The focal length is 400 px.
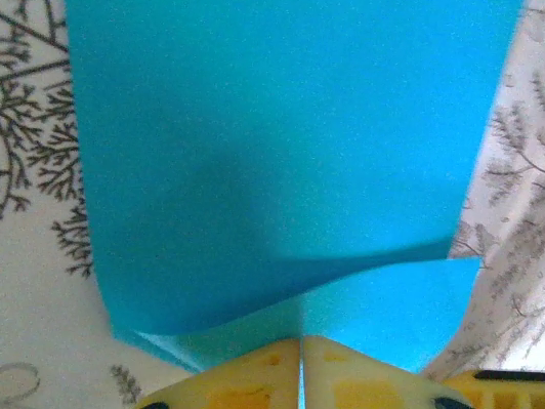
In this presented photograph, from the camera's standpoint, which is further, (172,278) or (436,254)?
(436,254)

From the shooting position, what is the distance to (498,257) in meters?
0.14

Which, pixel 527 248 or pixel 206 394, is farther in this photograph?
pixel 527 248

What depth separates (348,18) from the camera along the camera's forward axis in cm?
7.7

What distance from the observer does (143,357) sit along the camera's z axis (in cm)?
7.9

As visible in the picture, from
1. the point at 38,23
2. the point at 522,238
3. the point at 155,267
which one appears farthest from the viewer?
the point at 522,238

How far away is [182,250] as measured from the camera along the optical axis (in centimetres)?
7.6

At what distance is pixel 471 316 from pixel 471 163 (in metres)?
0.07

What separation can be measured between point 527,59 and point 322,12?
0.07 m

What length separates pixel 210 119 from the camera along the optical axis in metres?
0.07

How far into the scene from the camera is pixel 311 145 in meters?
0.08

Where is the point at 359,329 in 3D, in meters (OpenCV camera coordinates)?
(0.024, 0.034, 0.108)

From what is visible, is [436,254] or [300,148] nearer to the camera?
[300,148]

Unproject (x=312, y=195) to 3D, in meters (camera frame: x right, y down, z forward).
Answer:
(0.009, -0.002, 0.088)

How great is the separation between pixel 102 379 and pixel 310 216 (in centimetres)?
5.2

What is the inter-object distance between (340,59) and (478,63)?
0.05 m

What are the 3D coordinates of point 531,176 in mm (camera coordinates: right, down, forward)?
(92, -10, 137)

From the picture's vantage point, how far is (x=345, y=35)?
78mm

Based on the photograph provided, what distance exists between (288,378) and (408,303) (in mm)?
60

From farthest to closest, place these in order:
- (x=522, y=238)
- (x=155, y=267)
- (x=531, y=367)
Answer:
1. (x=531, y=367)
2. (x=522, y=238)
3. (x=155, y=267)

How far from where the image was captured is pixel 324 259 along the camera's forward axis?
3.77 inches

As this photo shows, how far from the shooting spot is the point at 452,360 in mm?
153

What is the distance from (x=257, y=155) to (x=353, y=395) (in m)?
0.05
